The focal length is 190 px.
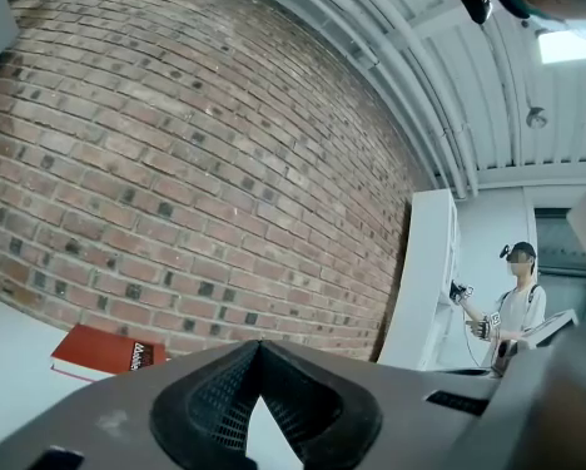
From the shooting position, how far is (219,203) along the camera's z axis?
51.4cm

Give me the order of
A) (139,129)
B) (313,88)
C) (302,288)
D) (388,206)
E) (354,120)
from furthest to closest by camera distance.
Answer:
(388,206) → (354,120) → (313,88) → (302,288) → (139,129)

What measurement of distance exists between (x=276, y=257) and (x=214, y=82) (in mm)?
629

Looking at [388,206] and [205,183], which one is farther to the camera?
[388,206]

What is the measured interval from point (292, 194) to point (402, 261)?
41.67 inches

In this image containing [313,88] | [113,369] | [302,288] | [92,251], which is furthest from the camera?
[313,88]

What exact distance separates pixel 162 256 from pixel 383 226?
3.702 ft

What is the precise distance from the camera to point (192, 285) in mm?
456

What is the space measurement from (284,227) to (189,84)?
56.5 cm

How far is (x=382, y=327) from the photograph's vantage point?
115.9 cm

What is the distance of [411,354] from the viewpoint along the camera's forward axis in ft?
2.947

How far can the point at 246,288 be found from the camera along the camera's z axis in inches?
22.04

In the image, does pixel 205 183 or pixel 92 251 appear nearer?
pixel 92 251

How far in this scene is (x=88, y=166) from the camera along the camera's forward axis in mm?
288

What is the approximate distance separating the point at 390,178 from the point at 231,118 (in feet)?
3.449

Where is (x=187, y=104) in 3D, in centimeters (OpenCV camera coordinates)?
(-29.4, -39.8, 44.8)

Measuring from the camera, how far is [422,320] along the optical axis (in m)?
0.947

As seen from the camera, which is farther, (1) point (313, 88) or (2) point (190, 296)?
(1) point (313, 88)

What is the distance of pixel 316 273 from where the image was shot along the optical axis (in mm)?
752

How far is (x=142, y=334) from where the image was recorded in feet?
1.176

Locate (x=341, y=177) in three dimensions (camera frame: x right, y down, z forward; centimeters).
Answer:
(22.3, -26.2, 86.3)

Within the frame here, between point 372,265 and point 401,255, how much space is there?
41.6 cm

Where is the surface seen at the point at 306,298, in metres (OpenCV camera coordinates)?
(0.056, 0.247, 0.718)
